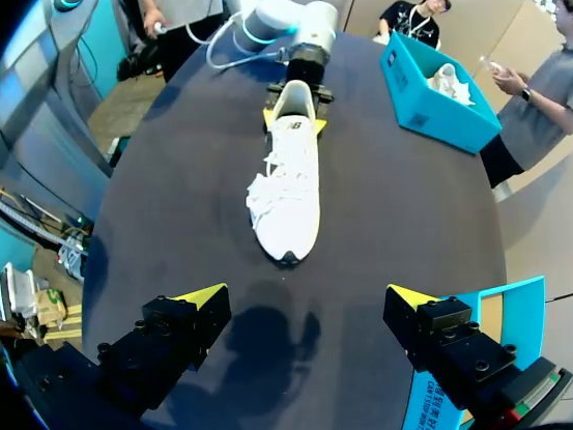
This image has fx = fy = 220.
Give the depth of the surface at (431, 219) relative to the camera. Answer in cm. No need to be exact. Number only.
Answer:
37
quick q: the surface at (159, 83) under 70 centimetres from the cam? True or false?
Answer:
False
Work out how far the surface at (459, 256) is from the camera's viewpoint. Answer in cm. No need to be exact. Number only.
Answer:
35
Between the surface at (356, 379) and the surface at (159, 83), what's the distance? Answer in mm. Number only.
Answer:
2429
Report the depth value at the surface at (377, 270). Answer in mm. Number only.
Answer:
334
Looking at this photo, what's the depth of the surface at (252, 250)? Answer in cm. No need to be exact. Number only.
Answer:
34
